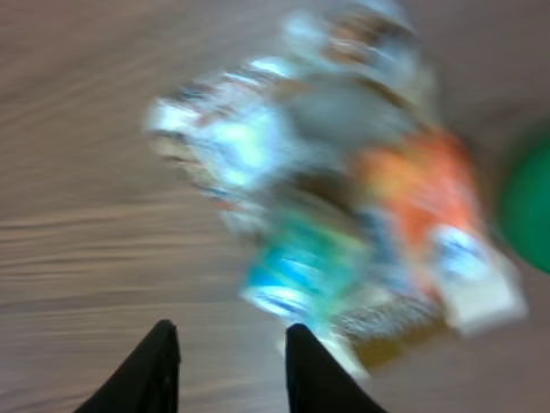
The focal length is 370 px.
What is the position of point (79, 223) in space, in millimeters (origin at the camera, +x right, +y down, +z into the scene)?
(-146, 12, 266)

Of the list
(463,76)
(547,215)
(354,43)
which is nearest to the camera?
(547,215)

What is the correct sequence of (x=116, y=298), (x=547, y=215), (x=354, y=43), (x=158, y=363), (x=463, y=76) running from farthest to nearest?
(x=116, y=298)
(x=463, y=76)
(x=354, y=43)
(x=547, y=215)
(x=158, y=363)

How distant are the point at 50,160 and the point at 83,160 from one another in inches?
1.00

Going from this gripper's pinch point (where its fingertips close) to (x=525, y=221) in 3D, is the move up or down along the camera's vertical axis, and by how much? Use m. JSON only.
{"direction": "up", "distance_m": 0.028}

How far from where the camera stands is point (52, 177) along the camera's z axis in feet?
0.840

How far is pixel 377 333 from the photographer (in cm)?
24.1

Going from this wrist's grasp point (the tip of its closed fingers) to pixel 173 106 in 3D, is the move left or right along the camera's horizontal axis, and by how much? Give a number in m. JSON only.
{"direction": "left", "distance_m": 0.049}

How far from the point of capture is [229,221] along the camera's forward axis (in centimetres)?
25.6

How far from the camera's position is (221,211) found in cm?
25.4

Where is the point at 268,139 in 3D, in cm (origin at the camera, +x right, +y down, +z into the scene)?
(-0.4, -3.6, 20.0)

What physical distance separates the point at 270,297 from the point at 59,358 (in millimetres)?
234

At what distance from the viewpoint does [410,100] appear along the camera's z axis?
202 mm

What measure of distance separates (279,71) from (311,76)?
0.017 metres

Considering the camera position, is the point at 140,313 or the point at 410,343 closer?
the point at 410,343

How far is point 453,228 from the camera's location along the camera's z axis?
190 mm

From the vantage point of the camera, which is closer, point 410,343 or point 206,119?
point 206,119

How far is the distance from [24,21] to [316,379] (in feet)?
0.896

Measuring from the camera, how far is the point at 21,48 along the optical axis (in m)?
0.228

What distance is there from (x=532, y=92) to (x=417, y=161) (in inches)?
3.66

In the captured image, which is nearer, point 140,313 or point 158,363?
point 158,363

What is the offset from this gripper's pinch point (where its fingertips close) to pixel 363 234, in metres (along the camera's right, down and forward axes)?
(0.053, -0.020, 0.099)

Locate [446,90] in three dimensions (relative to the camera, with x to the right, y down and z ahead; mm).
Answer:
(96, -66, 218)

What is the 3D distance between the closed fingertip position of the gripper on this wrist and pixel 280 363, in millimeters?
215

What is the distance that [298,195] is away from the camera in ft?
0.684

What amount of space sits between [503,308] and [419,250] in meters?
0.115

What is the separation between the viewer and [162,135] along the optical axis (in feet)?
0.711
